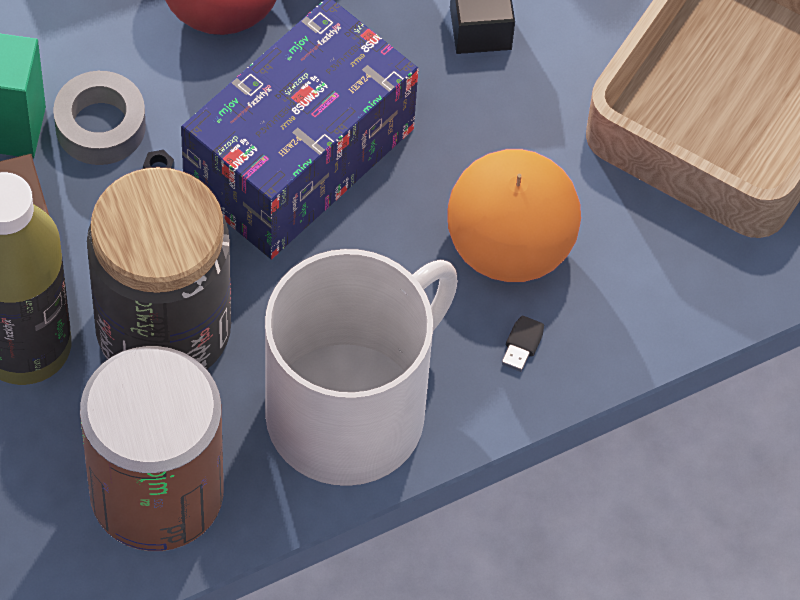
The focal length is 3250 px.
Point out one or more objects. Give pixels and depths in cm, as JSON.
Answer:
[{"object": "jar", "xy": [160, 266], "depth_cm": 173.0}, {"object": "can", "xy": [153, 448], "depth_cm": 169.2}]

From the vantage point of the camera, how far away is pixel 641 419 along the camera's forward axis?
2531 millimetres

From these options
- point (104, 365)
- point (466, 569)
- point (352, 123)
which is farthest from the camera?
point (466, 569)

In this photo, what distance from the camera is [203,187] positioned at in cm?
175.4

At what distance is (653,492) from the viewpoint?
250.2 centimetres

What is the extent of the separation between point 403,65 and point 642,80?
6.41 inches

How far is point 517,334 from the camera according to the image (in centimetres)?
184.8

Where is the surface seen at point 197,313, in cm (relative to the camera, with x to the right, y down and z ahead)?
(-11.0, 0.7, 176.6)

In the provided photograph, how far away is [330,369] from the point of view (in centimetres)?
183.7

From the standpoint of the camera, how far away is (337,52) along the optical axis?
1.86 metres

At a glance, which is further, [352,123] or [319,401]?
[352,123]

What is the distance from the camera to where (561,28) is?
6.416 ft

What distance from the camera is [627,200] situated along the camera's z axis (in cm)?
190.0

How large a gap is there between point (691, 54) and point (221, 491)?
16.00 inches

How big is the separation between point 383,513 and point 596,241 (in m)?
0.21

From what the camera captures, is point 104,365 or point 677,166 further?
point 677,166

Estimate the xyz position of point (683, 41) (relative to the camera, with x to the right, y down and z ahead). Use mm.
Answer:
(170, -155, 1950)

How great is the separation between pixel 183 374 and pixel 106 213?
0.331 ft
